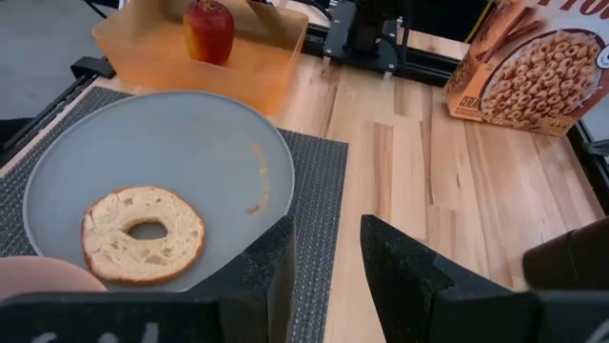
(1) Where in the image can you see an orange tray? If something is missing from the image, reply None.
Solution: (258, 67)
